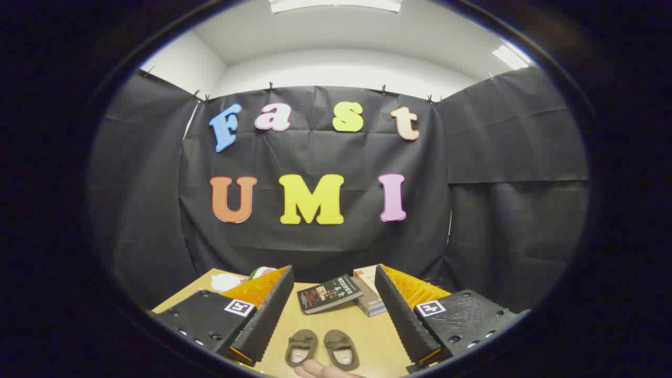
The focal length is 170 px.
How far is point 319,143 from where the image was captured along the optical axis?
0.960 m

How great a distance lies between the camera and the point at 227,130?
901 millimetres

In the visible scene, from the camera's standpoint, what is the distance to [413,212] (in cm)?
96.1

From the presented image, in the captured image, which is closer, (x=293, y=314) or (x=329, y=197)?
(x=293, y=314)

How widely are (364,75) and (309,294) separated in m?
1.731

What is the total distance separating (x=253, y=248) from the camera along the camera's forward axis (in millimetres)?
864

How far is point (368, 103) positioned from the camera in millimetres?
1023

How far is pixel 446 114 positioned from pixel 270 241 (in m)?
1.559

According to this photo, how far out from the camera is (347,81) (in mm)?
1045

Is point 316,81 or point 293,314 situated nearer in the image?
point 293,314

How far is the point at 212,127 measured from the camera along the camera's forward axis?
885 mm

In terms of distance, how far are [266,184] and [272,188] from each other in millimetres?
47

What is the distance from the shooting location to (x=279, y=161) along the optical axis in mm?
925

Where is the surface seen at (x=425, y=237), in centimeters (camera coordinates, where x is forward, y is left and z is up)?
(93.6, -53.3, -32.5)

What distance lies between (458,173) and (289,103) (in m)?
1.241

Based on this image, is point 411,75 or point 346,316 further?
point 411,75

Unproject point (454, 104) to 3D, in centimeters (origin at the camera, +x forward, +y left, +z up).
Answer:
(83.9, -81.5, 71.9)

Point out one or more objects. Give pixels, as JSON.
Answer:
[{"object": "wooden table", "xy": [362, 325]}]
